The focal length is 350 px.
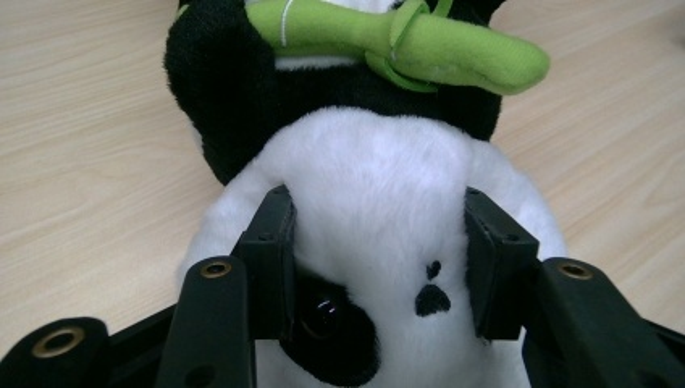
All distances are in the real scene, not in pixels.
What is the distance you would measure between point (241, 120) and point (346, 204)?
0.058m

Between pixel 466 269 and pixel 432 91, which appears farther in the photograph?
pixel 432 91

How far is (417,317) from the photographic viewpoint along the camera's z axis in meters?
0.083

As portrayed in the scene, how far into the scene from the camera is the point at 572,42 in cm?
30.9

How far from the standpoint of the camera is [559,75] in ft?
0.927

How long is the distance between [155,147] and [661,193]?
324mm

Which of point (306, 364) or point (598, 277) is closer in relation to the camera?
point (598, 277)

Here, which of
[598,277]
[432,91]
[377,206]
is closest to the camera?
[598,277]

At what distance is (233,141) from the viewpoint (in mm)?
118

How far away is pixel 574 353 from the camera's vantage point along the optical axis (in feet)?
0.170

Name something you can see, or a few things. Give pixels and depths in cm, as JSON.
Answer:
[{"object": "green bamboo stalk", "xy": [404, 41], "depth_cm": 10.5}]

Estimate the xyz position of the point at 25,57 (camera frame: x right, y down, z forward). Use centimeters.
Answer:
(-23.8, -10.3, 26.1)

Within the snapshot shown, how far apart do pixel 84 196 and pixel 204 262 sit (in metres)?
0.177

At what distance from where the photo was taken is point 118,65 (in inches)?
10.28

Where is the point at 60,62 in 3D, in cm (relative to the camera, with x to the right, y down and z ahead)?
(-21.1, -9.9, 26.0)

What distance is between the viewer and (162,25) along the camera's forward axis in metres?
0.291

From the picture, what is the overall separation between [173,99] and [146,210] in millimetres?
90

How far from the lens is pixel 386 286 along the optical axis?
3.27 inches
